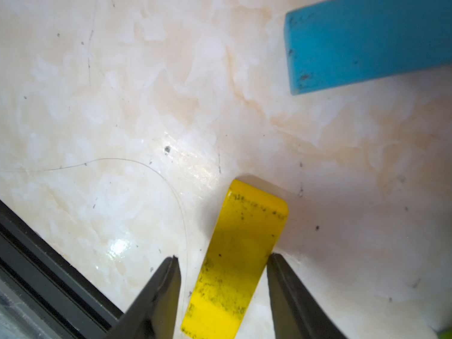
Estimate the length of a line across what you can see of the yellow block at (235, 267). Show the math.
True size ≈ 2.9 cm
Edges: (205, 255), (259, 278)
Size in pixels = √((259 - 205)² + (278 - 255)²) = 59 px
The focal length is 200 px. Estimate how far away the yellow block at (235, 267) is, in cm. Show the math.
Depth = focal length · true size / size in pixels = 200 · 2.9 / 59 = 9.8 cm
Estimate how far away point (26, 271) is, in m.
0.164
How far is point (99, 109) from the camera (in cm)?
12.2
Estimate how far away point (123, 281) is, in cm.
14.2
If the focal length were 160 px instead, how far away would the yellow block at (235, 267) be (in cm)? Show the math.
Depth = focal length · true size / size in pixels = 160 · 2.9 / 59 = 7.9 cm
